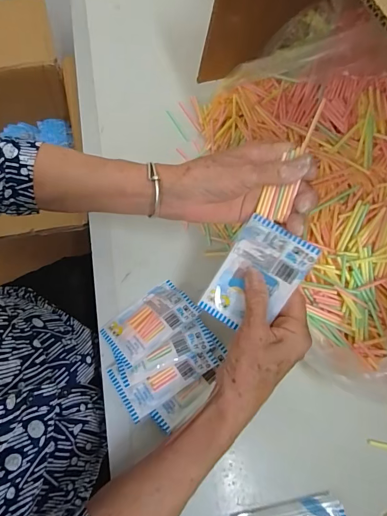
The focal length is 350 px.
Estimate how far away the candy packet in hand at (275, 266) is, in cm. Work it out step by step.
Opposite edges: (285, 229), (229, 328)
Physical size ≈ 10.5 cm
Apparent size = √((285 − 229)² + (328 − 229)²) = 114 px
Depth = focal length × physical size / apparent size = 350 × 10.5 / 114 = 32.2 cm
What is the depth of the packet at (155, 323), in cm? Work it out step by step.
Opposite edges: (113, 355), (188, 298)
Physical size ≈ 10.9 cm
Apparent size = √((188 − 113)² + (355 − 298)²) = 94 px
Depth = focal length × physical size / apparent size = 350 × 10.9 / 94 = 40.6 cm
